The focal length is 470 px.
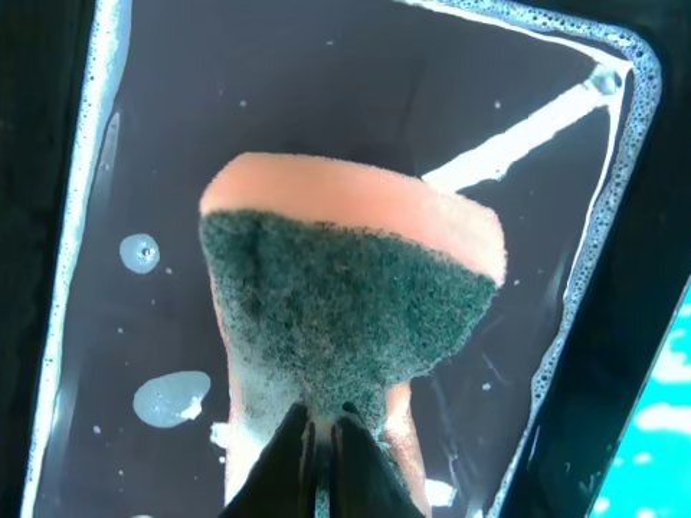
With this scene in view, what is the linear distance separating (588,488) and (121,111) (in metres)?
0.185

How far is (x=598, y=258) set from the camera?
15.1cm

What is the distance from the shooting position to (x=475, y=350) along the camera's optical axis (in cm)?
15.9

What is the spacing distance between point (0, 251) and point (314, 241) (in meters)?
0.102

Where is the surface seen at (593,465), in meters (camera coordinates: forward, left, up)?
(0.135, -0.070, -0.059)

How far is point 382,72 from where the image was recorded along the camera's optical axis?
14.6cm

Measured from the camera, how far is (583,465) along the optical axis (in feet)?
0.455

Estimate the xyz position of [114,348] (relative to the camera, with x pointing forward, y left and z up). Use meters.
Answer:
(0.167, 0.085, -0.033)

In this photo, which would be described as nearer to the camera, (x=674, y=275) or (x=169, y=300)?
(x=674, y=275)

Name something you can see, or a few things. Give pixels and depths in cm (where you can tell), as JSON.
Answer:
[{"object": "sponge", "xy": [350, 304]}, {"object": "black tray", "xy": [20, 216], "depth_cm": 14.0}]

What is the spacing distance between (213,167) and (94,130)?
0.140 ft

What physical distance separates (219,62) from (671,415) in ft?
0.625

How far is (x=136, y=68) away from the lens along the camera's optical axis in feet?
0.492

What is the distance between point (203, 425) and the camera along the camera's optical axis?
17.0 centimetres

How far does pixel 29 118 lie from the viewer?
13.4 cm

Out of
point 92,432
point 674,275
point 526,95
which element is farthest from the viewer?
point 92,432

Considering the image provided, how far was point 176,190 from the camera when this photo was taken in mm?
156

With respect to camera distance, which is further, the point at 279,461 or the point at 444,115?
the point at 444,115
